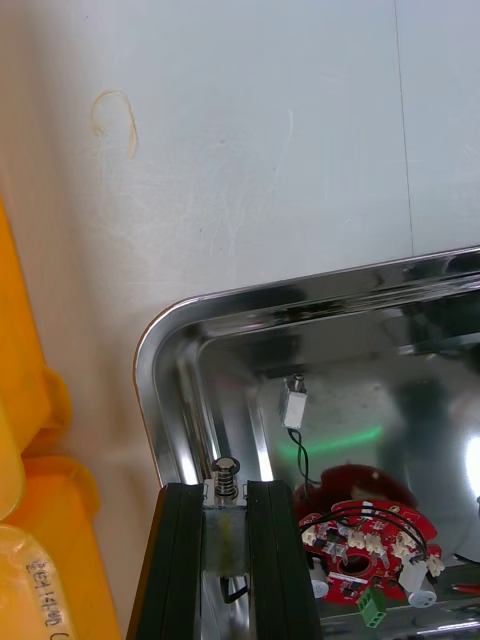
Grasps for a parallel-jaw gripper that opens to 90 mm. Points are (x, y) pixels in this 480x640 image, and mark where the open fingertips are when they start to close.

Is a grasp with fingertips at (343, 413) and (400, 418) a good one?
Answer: No

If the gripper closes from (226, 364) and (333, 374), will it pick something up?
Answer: No

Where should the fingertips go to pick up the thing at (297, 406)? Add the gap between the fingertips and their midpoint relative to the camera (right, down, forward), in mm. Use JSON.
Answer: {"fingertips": [[262, 396], [321, 402]], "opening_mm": 34, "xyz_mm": [35, 50, 221]}

